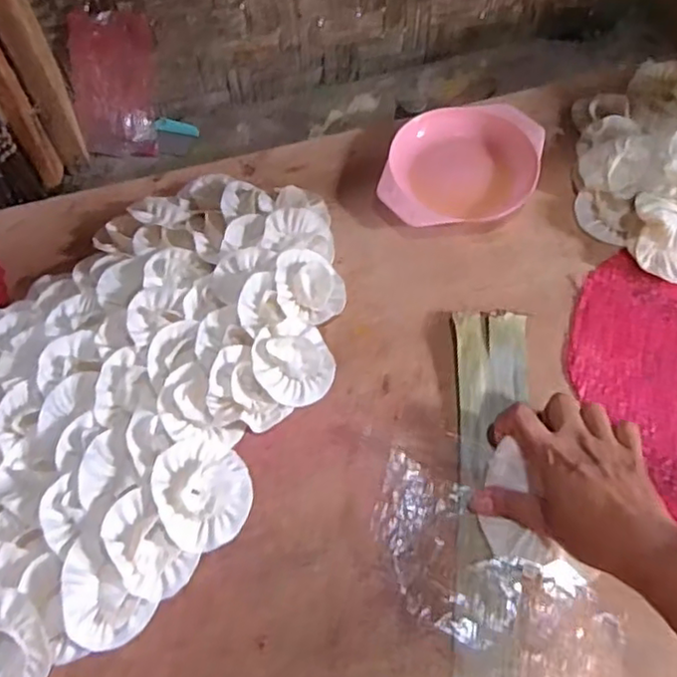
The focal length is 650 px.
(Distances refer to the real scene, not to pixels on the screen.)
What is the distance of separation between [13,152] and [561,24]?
2.504ft

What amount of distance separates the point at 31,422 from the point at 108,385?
0.067m

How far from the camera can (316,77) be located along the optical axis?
853 millimetres

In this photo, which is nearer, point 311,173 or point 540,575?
point 540,575

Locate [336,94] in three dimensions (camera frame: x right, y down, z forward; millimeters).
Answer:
(-5, -344, 862)

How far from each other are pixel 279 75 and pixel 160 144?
0.185 m

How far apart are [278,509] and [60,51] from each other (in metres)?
0.559

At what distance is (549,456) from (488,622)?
0.117 meters

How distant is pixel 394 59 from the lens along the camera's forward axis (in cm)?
86.3

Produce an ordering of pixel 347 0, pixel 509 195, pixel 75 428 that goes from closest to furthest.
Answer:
1. pixel 75 428
2. pixel 509 195
3. pixel 347 0

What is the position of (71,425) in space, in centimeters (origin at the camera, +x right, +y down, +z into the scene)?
(-21.3, 6.3, 52.8)

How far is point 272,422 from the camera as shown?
1.826ft

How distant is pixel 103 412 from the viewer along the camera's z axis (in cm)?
53.5

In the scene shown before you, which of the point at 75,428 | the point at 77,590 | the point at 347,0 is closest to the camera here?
the point at 77,590

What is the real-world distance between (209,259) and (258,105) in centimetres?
34.4

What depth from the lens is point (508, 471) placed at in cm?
52.7

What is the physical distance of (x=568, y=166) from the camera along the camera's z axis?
0.688 metres

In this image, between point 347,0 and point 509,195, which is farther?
point 347,0

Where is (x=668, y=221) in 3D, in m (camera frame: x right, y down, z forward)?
(0.299, -0.112, 0.601)

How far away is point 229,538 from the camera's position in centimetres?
52.0

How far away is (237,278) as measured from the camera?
59.7 cm

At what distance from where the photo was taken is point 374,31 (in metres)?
0.809

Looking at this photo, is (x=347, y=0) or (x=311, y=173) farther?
(x=347, y=0)
